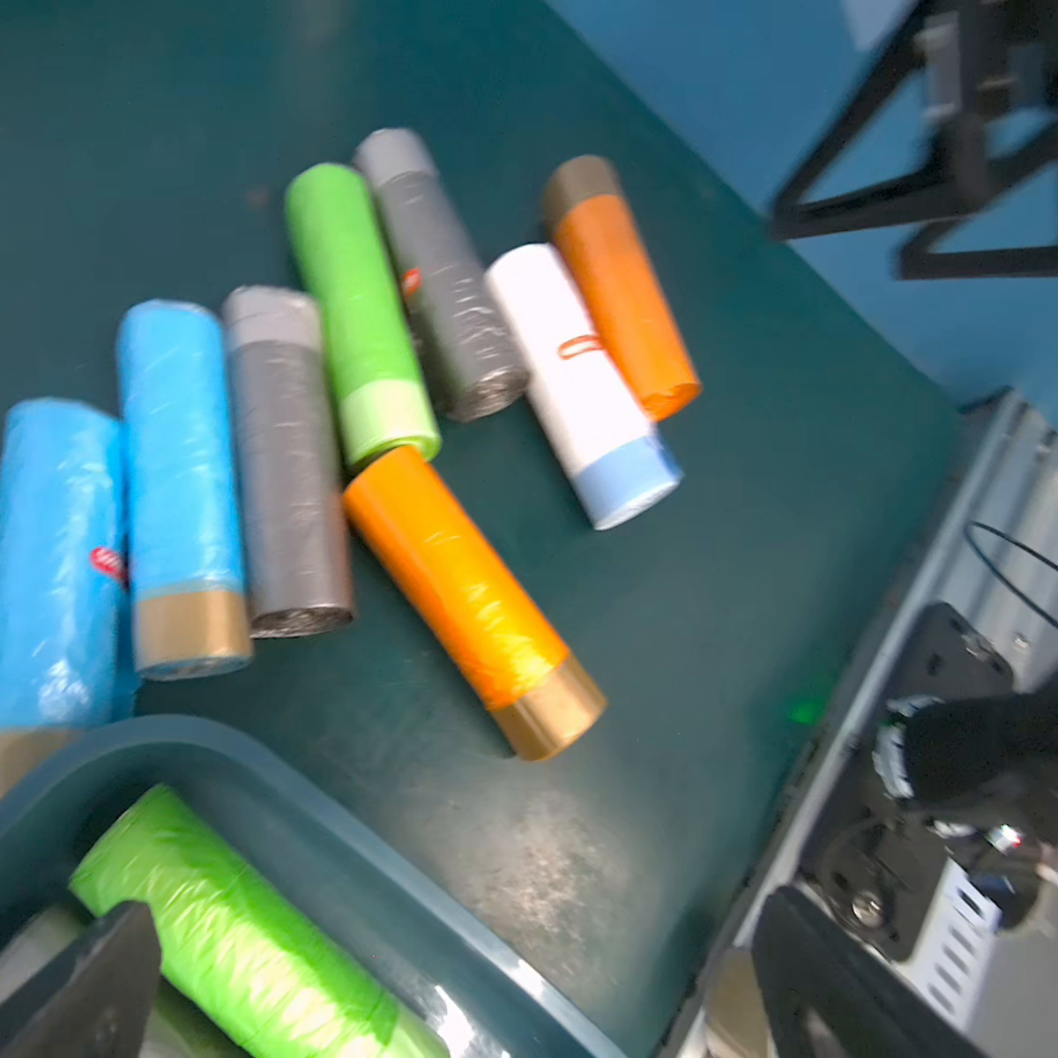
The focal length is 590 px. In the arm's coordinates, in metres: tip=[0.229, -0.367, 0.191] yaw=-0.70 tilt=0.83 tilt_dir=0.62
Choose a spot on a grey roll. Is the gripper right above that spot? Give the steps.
Grey roll: at (470, 350)
Where the gripper would land: (364, 830)
Error right in the picture ≈ 0.046 m
Error up in the picture ≈ 0.203 m
Picture right, in the arm's axes = (cos(yaw), sin(yaw)) = (cos(-0.70), sin(-0.70)) = (0.765, -0.644)
Picture up, in the arm's axes = (-sin(yaw), cos(yaw)) = (0.644, 0.765)
Move = error right × picture right + error up × picture up = 0.046 × (0.765, -0.644) + 0.203 × (0.644, 0.765) = (0.166, 0.126) m
New position = tip + move = (0.229, -0.367) + (0.166, 0.126) = (0.395, -0.241) m
Length of the move = √(0.166² + 0.126²) = 0.208 m
Lined up (within 0.02 m)? 0.208 ≥ 0.02, so no
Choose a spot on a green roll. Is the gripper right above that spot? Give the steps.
Green roll: at (382, 398)
Where the gripper would land: (364, 830)
Error right in the picture ≈ 0.003 m
Error up in the picture ≈ 0.170 m
Picture right, in the arm's axes = (cos(yaw), sin(yaw)) = (cos(-0.70), sin(-0.70)) = (0.765, -0.644)
Picture up, in the arm's axes = (-sin(yaw), cos(yaw)) = (0.644, 0.765)
Move = error right × picture right + error up × picture up = 0.003 × (0.765, -0.644) + 0.170 × (0.644, 0.765) = (0.112, 0.128) m
New position = tip + move = (0.229, -0.367) + (0.112, 0.128) = (0.341, -0.239) m
Length of the move = √(0.112² + 0.128²) = 0.170 m
Lined up (within 0.02 m)? 0.170 ≥ 0.02, so no
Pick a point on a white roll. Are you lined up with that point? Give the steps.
White roll: at (622, 472)
Where the gripper would land: (364, 830)
Error right in the picture ≈ 0.127 m
Error up in the picture ≈ 0.152 m
Picture right, in the arm's axes = (cos(yaw), sin(yaw)) = (cos(-0.70), sin(-0.70)) = (0.765, -0.644)
Picture up, in the arm's axes = (-sin(yaw), cos(yaw)) = (0.644, 0.765)
Move = error right × picture right + error up × picture up = 0.127 × (0.765, -0.644) + 0.152 × (0.644, 0.765) = (0.195, 0.034) m
New position = tip + move = (0.229, -0.367) + (0.195, 0.034) = (0.424, -0.333) m
Length of the move = √(0.195² + 0.034²) = 0.198 m
Lined up (within 0.02 m)? 0.198 ≥ 0.02, so no
